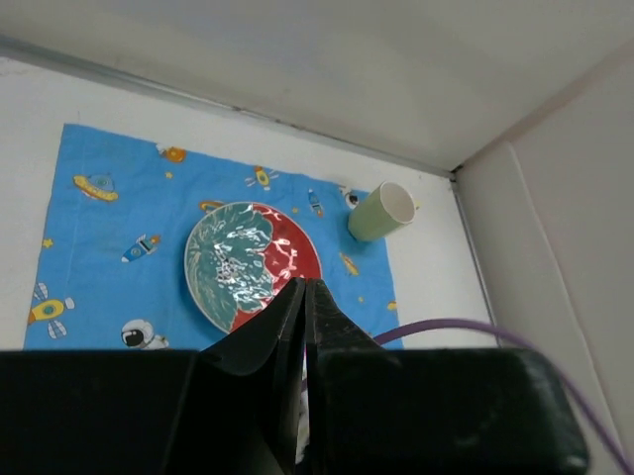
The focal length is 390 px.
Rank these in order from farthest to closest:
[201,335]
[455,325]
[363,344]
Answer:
[455,325] → [201,335] → [363,344]

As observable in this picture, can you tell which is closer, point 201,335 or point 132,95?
point 201,335

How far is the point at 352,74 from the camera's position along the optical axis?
26.70 inches

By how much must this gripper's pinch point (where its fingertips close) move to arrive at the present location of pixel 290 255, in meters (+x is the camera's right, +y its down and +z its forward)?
(-0.040, 0.004, 0.467)

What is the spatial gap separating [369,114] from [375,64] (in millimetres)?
125

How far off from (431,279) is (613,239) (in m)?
0.343

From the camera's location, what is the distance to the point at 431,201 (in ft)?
2.971

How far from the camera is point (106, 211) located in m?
0.501

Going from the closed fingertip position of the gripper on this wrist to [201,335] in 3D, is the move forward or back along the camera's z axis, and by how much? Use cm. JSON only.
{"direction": "forward", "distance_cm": 35.8}

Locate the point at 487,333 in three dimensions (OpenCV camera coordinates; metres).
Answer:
(0.362, 0.196, 0.832)

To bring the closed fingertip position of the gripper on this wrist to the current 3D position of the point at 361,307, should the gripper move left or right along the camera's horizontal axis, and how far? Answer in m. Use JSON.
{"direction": "right", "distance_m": 0.077}

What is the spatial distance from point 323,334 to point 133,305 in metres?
0.456

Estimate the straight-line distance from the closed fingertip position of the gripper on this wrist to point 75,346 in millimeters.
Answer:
399

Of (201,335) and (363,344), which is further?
(201,335)

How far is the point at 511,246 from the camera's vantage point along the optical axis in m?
0.890

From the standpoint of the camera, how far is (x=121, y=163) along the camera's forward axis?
21.14 inches

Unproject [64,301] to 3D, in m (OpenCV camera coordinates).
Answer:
(-0.292, 0.067, 0.439)

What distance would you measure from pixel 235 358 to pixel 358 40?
2.117 ft

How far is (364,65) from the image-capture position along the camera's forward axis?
2.177ft

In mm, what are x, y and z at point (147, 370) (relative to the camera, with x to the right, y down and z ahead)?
(-15, 11, 33)

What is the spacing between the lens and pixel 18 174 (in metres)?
0.463

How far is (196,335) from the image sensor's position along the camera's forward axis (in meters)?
0.503

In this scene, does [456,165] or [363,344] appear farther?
[456,165]

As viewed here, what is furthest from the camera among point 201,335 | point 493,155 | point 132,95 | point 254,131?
point 493,155

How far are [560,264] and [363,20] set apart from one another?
618 millimetres

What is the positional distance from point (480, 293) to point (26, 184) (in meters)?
0.852

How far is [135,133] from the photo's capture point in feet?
1.863
